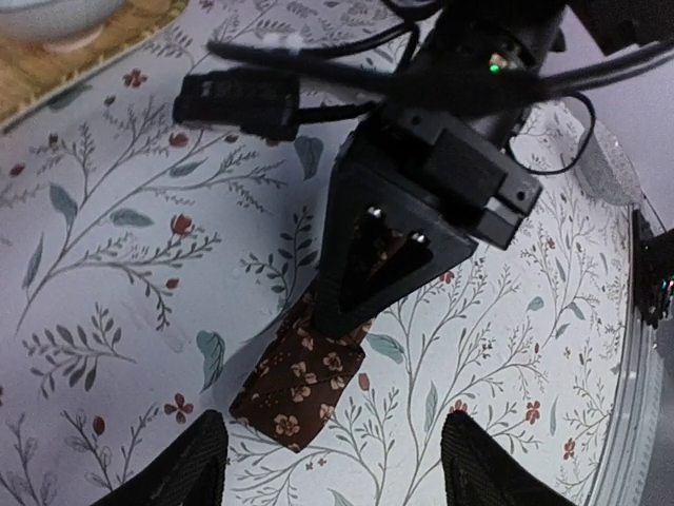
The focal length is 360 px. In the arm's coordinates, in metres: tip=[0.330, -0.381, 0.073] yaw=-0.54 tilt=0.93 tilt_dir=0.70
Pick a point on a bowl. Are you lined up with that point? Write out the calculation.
Bowl: at (64, 25)
Spot straight below the gripper: (288, 419)
Gap right in the image ≈ -0.147 m
Gap up in the image ≈ 0.172 m
Image right, in the arm's axes = (cos(yaw), sin(yaw)) = (cos(-0.54), sin(-0.54)) = (0.858, -0.514)
Image up, in the arm's axes = (-sin(yaw), cos(yaw)) = (0.514, 0.858)
Move = gap right × image right + gap up × image up = -0.147 × (0.858, -0.514) + 0.172 × (0.514, 0.858) = (-0.038, 0.223) m
Goal = tip + move = (0.330, -0.381) + (-0.038, 0.223) = (0.292, -0.158) m
Length of the move = √((-0.038)² + 0.223²) = 0.226 m
Lined up (within 0.02 m)? 0.226 ≥ 0.02, so no
